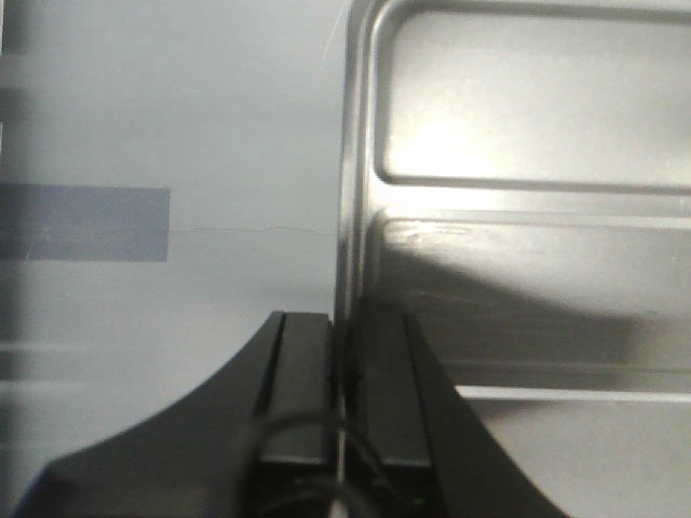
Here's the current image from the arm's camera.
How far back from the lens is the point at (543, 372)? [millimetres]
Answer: Close to 136 mm.
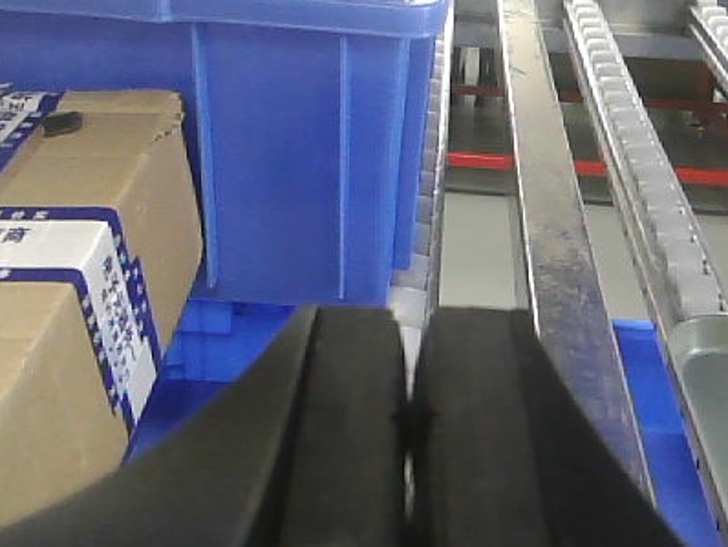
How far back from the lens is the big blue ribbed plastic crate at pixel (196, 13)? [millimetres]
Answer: Close to 393 mm.
